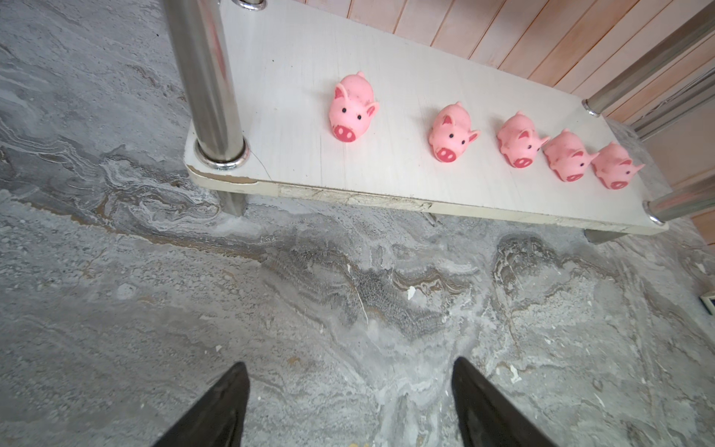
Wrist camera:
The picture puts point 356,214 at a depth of 24.3 cm.
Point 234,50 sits 19.1 cm from the camera.
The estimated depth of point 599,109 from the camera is 33.8 cm.
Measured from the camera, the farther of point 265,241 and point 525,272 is point 525,272.
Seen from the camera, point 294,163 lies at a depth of 16.7 cm.
